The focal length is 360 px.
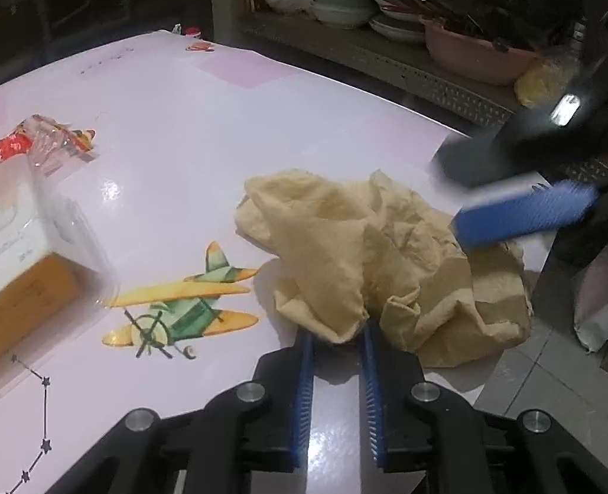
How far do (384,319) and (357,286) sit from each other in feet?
0.046

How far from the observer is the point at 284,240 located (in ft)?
0.362

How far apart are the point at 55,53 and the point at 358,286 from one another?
1552 mm

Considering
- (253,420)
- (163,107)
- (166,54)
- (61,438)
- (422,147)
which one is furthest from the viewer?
(166,54)

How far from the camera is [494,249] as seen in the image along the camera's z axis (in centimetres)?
12.2

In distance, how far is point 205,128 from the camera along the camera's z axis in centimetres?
23.7

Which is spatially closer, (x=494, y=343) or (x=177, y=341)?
(x=494, y=343)

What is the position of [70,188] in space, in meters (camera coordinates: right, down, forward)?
(-0.150, -0.035, 0.194)

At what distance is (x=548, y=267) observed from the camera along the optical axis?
2.434ft

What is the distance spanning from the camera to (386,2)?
68.9 cm

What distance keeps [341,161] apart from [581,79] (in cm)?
15.2

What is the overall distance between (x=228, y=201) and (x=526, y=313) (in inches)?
5.81

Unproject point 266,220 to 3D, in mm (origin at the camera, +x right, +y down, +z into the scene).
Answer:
(-12, -8, 113)

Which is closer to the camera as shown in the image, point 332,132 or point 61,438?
point 61,438

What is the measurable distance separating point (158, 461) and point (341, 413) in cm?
6.5

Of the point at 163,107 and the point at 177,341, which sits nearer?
the point at 177,341

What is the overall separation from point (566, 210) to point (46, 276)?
0.665ft

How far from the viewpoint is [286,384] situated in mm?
86

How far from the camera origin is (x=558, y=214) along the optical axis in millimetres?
110

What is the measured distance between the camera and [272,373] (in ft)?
0.298

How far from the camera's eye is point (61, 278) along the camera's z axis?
0.412 feet

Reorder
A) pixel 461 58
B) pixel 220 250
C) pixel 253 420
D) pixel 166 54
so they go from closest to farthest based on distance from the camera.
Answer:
pixel 253 420 → pixel 220 250 → pixel 166 54 → pixel 461 58

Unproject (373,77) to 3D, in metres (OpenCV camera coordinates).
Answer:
(0.154, -0.390, 0.761)
